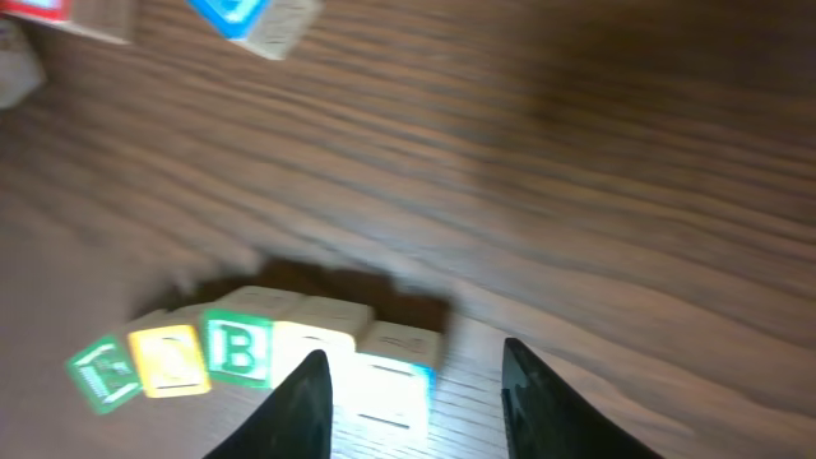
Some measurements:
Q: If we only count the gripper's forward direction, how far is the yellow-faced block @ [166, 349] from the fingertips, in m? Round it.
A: 0.06
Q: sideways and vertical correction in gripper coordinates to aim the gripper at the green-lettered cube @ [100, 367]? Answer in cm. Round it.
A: left 13 / down 6
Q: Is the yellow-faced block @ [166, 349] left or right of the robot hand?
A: left
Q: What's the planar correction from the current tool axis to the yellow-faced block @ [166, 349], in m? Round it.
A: left 0.10 / down 0.04
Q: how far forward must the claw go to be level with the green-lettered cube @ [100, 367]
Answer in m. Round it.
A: 0.06
